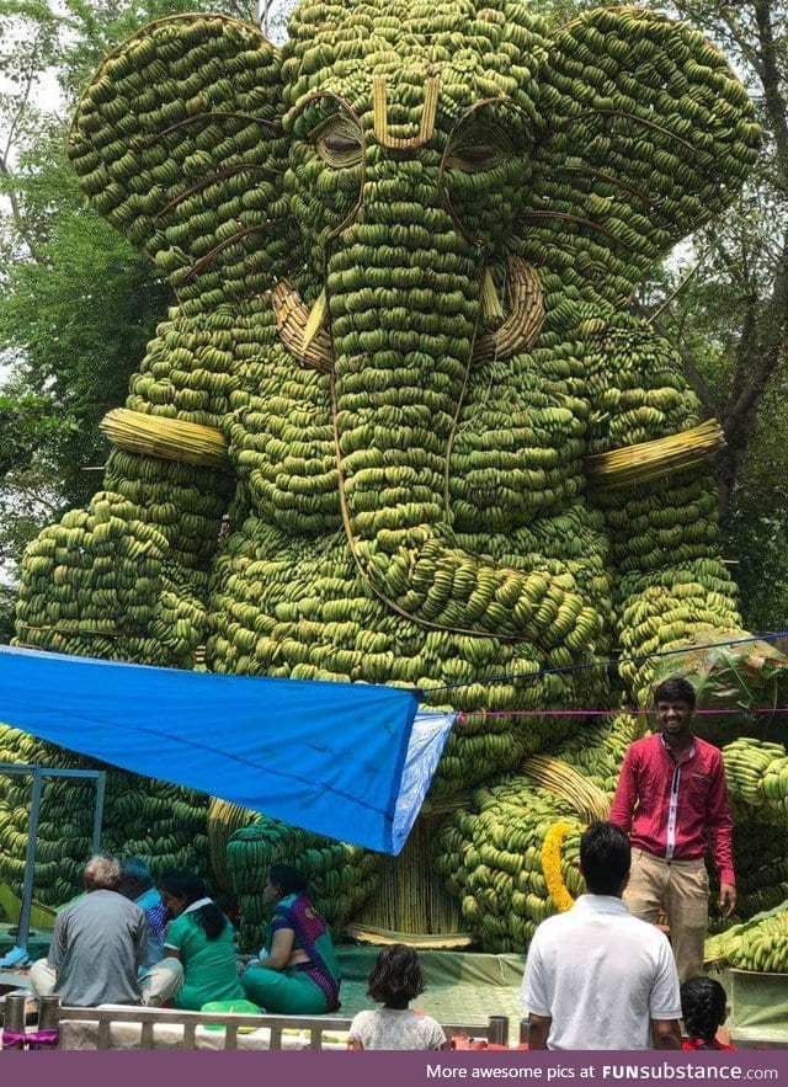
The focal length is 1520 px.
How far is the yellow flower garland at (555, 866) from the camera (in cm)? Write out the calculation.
Edge pixels: (557, 822), (558, 912)
True size: about 38.8 cm
Apparent size = sqrt((558 - 557)^2 + (912 - 822)^2) = 90 px
Depth = focal length * true size / apparent size = 1520 * 38.8 / 90 = 655.3 cm
